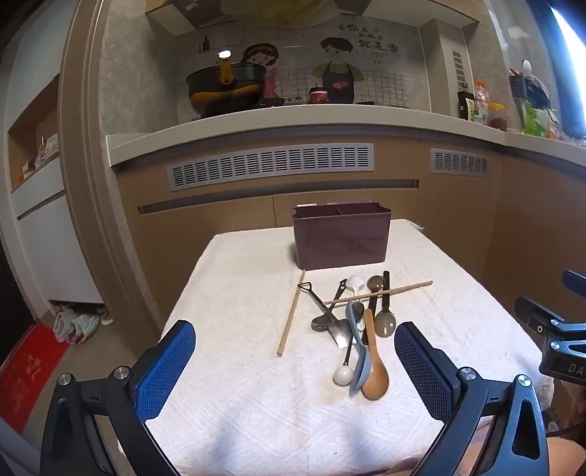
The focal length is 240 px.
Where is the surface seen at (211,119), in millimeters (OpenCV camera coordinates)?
(-212, -314, 539)

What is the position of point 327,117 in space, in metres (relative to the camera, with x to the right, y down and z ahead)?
(0.088, -0.313, 0.550)

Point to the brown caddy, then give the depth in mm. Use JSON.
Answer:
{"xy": [341, 236], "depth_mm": 423}

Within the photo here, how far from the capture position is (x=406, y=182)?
0.644 metres

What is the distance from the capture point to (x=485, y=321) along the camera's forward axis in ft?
0.832

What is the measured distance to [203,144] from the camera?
0.588 meters

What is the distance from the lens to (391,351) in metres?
0.249

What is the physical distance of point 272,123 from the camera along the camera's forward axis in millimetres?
553

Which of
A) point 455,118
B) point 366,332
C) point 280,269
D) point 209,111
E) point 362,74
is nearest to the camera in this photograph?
point 366,332

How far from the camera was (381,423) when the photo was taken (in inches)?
6.44

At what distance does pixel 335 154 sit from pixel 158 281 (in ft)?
2.384

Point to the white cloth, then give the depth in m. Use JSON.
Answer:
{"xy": [255, 415], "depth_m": 0.188}

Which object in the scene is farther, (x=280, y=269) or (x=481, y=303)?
(x=280, y=269)

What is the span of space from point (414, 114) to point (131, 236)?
0.966 m

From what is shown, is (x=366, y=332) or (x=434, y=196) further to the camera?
(x=434, y=196)

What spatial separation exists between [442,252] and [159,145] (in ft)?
2.563

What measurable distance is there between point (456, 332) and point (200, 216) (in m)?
0.680

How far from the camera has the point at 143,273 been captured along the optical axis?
72.7cm

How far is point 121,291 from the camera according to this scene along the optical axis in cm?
61.0
